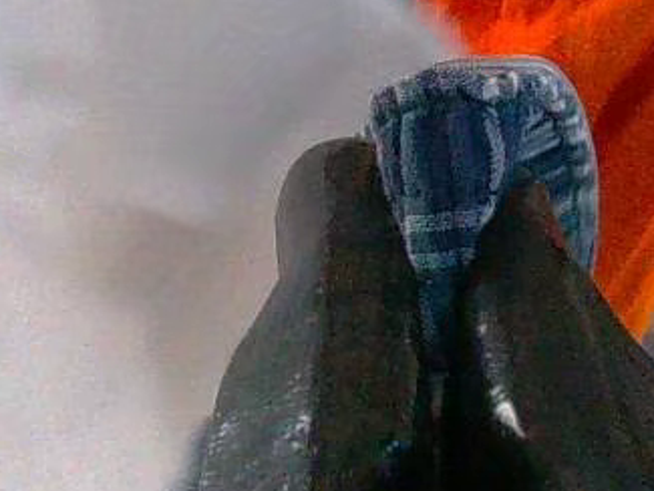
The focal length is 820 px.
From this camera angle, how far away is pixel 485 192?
72 millimetres

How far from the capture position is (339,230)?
7.3cm

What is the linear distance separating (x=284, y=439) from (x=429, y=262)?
0.069ft

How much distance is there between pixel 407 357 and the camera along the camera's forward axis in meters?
0.064

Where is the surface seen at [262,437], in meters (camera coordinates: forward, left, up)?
(0.061, 0.005, -0.014)

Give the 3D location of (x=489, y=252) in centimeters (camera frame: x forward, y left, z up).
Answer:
(7.0, -1.4, -0.1)

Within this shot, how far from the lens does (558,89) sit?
8.3 centimetres

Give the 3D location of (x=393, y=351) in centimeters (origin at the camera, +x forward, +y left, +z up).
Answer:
(6.4, -0.5, -0.8)

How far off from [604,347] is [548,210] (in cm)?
1.7

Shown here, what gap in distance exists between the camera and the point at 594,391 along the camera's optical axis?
0.061 metres

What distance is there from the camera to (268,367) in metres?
0.066

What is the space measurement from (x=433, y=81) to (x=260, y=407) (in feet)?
0.102

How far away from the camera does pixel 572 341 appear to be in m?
0.064

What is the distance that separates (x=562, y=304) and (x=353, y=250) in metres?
0.018

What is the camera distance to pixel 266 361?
66mm

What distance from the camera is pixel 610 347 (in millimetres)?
65
